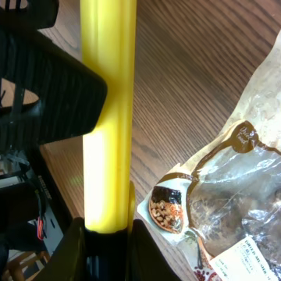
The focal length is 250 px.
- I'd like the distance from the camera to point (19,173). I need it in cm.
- 41.7 cm
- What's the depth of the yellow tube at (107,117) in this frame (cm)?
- 6.6 cm
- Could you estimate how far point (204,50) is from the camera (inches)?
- 8.6 in
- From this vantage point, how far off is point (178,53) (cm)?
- 23.4 cm
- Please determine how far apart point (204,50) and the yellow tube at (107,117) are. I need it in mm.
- 179 mm
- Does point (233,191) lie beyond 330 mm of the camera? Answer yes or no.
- No
